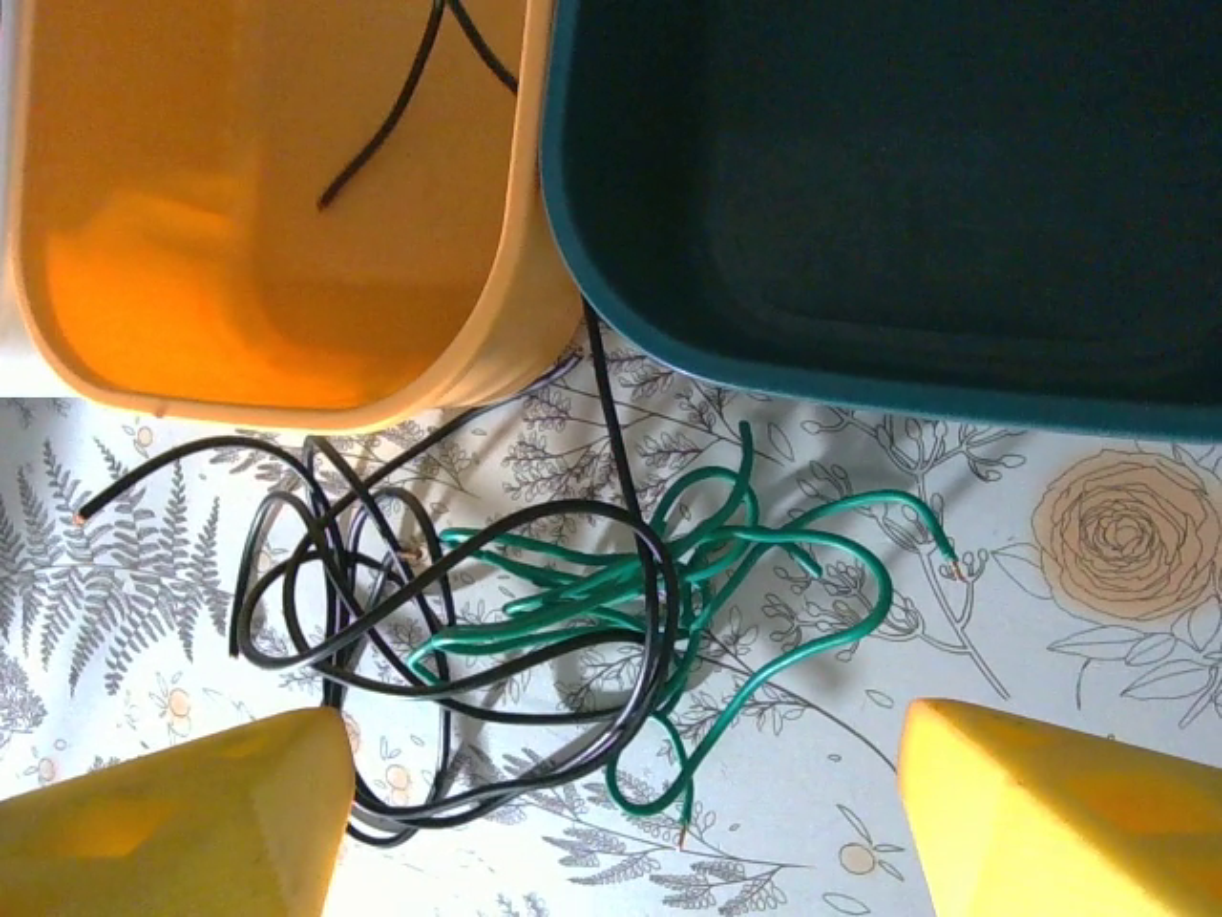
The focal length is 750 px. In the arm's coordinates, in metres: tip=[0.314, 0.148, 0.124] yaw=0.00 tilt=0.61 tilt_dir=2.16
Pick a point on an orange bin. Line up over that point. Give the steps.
Orange bin: at (188, 285)
Spot straight below the gripper: (773, 614)
Offset right in the image: about -0.185 m
Offset up in the image: about 0.105 m
Image right, in the arm's axes = (cos(yaw), sin(yaw)) = (cos(0.00), sin(0.00)) = (1.000, 0.000)
Image up, in the arm's axes = (-sin(yaw), cos(yaw)) = (0.000, 1.000)
Move = offset right * image right + offset up * image up = -0.185 * (1.000, 0.000) + 0.105 * (0.000, 1.000) = (-0.185, 0.105) m
Target = tip + move = (0.314, 0.148) + (-0.185, 0.105) = (0.129, 0.253) m
Length of the move = sqrt((-0.185)^2 + 0.105^2) = 0.213 m
Lined up already (within 0.02 m)? 0.213 >= 0.02, so no
